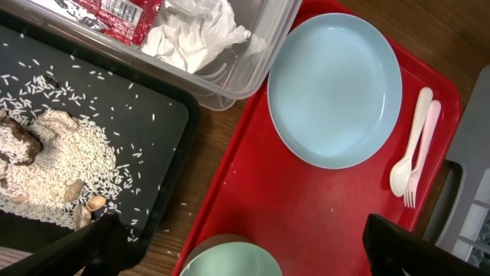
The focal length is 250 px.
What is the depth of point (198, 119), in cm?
26.0
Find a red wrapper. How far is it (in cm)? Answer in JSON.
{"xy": [128, 15], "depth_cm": 22.3}
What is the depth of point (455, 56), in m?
0.367
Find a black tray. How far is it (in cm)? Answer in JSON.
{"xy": [26, 234], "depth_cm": 24.6}
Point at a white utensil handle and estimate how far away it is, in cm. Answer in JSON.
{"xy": [426, 95], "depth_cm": 34.5}
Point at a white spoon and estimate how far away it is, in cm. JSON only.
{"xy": [402, 168], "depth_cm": 34.4}
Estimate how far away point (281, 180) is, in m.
0.311
